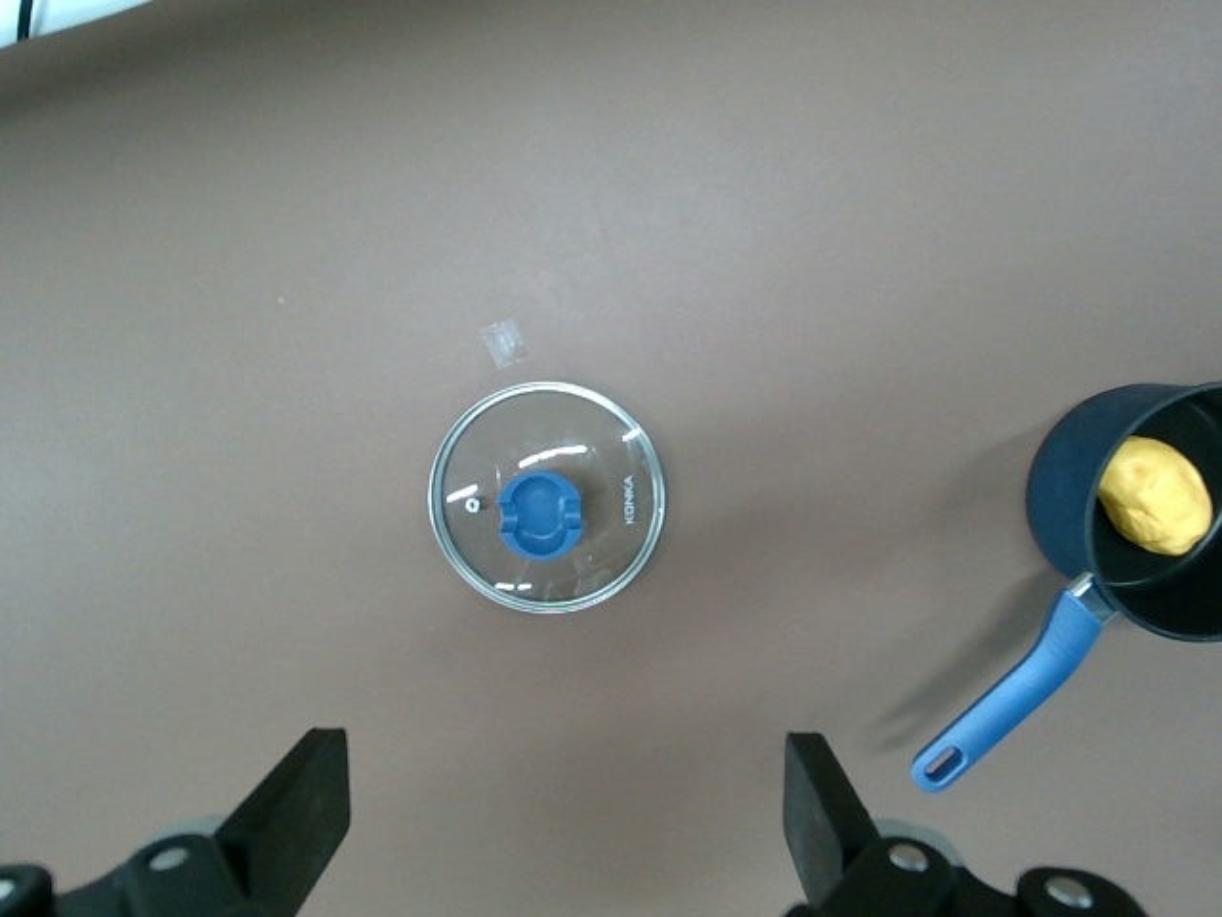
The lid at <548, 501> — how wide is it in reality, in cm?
Approx. 17.2 cm.

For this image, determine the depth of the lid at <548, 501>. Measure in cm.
Approx. 49.5 cm.

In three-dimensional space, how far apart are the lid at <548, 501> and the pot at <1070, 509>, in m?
Approx. 0.346 m.

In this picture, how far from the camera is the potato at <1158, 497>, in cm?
Approx. 50.2 cm.

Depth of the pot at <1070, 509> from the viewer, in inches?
Approx. 19.2 in.

